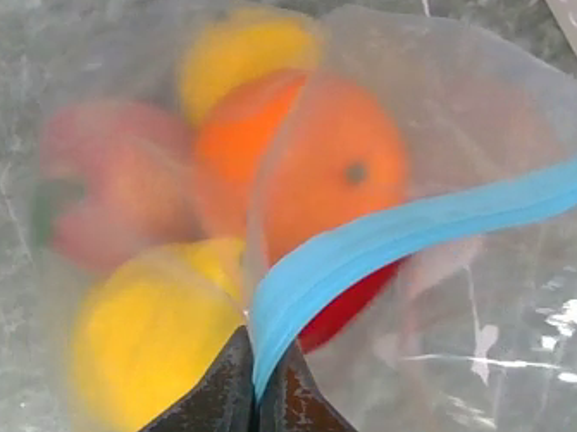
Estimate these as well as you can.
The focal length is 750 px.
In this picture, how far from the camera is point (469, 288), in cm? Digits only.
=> 40.9
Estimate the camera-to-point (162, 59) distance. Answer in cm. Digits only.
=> 36.7
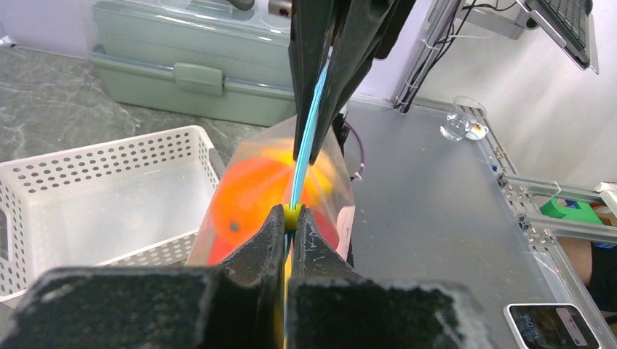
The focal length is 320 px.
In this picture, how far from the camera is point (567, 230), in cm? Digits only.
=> 68.7
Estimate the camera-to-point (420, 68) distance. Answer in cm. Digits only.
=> 78.9
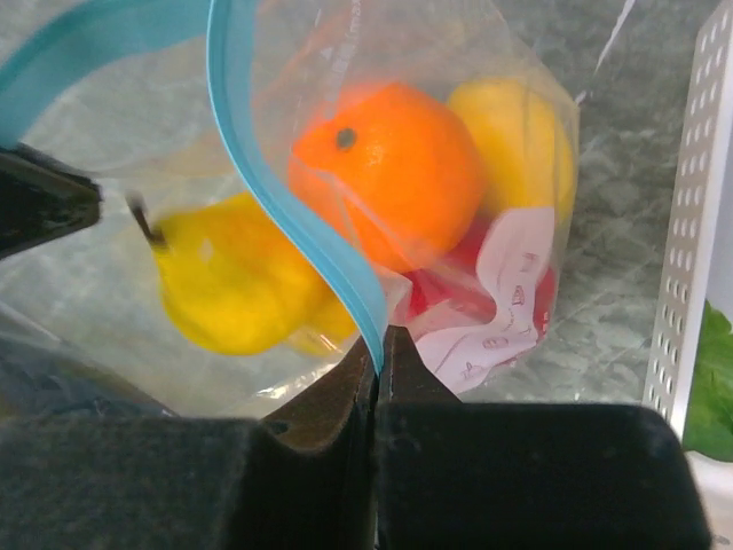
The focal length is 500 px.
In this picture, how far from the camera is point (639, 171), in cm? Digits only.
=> 26.2
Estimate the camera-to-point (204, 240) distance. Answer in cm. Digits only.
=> 20.0
